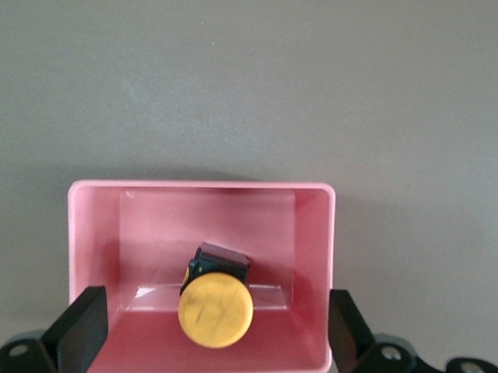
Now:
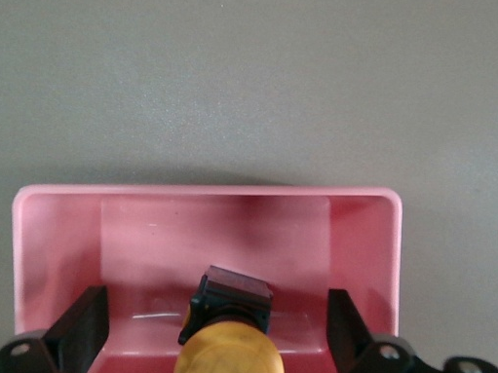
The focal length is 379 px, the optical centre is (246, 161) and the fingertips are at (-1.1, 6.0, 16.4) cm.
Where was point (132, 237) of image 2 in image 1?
[144, 221]
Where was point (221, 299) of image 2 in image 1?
[211, 264]
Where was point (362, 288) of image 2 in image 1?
[313, 259]
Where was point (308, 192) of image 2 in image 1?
[273, 185]
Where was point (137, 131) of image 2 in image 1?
[148, 140]
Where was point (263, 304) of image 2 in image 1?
[242, 268]
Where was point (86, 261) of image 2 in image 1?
[112, 240]
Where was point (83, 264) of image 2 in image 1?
[110, 242]
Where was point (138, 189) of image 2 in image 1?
[150, 183]
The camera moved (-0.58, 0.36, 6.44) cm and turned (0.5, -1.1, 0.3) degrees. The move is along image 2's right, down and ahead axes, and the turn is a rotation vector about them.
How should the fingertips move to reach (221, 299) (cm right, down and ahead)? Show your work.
Match in image 1: (211, 264)
Lens distortion: small
Without the rotation = (211, 264) rotated by (-0.5, 1.1, -0.3) degrees = (219, 268)
Disparity in y = 268 - 299 = -31 px
Pixels from centre = 268 - 161 = 107 px
Depth = (focal length * move down - pixels from centre * move ahead) / disparity = (379 * 0.36 - 107 * 6.44) / (-31) = (136.44 - 689.08) / (-31) = -552.64 / (-31) = 17.8 cm
Right of the camera = (x - centre x) * depth / focal length = (221 - 246) * 17.8 / 379 = -1.2 cm
Down from the camera = (y - centre y) * depth / focal length = (299 - 161) * 17.8 / 379 = 6.5 cm
From the fingertips = (right, down, depth) - fingertips = (-1.2, 6.5, 17.8) - (-1.1, 6.0, 16.4) = (-0.1, 0.5, 1.4) cm
Between the fingers? maybe
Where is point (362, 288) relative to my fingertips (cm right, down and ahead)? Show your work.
Match in image 1: (313, 259)
Lens distortion: small
Without the rotation = (313, 259) rotated by (-0.5, 1.1, -0.3) degrees = (321, 263)
Disparity in x = 321 - 362 = -41 px
Pixels from centre = 321 - 246 = 75 px
Depth = (focal length * move right - pixels from centre * move ahead) / disparity = (379 * (-0.58) - 75 * 6.44) / (-41) = (-219.82 - 483) / (-41) = -702.82 / (-41) = 17.1 cm
Right of the camera = (x - centre x) * depth / focal length = (362 - 246) * 17.1 / 379 = 5.2 cm
Down from the camera = (y - centre y) * depth / focal length = (288 - 161) * 17.1 / 379 = 5.7 cm
From the fingertips = (right, down, depth) - fingertips = (5.2, 5.7, 17.1) - (-1.1, 6.0, 16.4) = (6.3, -0.3, 0.7) cm
Between the fingers? no
